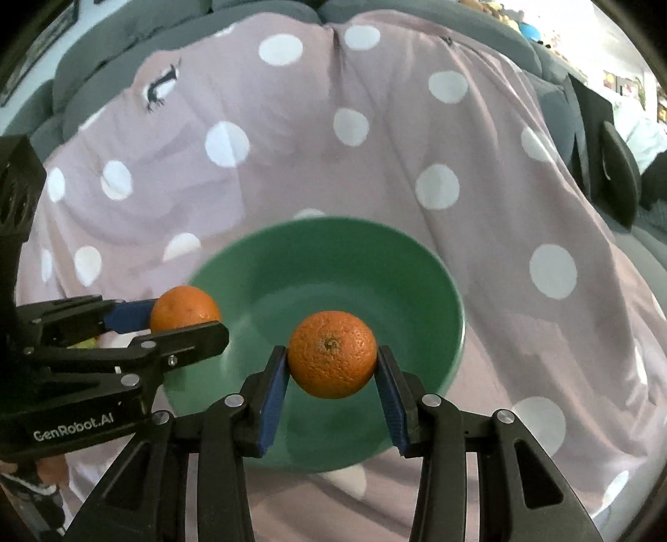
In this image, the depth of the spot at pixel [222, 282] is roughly 21.9 cm.
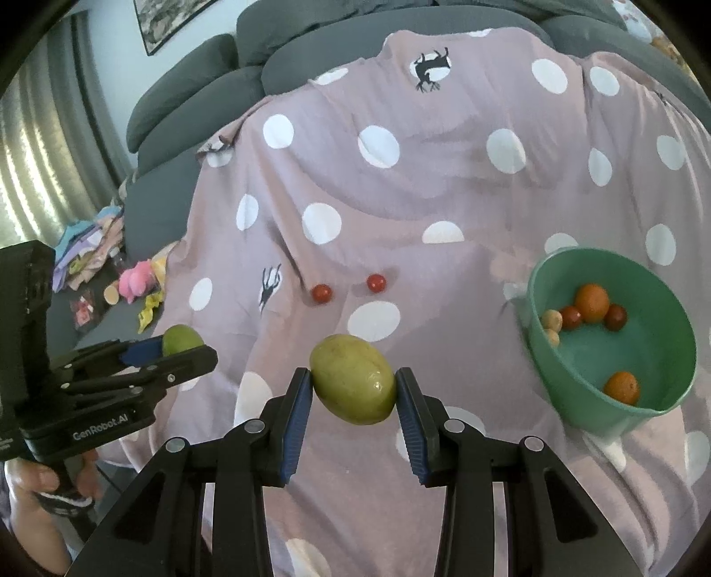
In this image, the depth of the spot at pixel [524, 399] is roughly 17.3 cm.
